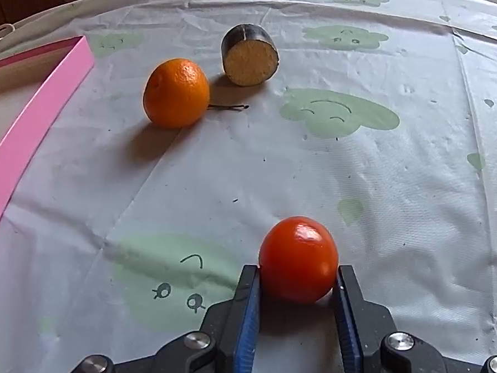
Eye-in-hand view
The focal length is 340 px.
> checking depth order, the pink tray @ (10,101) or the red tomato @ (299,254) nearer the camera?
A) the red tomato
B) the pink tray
A
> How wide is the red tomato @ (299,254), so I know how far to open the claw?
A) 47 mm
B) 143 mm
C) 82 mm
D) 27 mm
D
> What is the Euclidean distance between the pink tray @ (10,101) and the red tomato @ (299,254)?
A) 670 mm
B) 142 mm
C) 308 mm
C
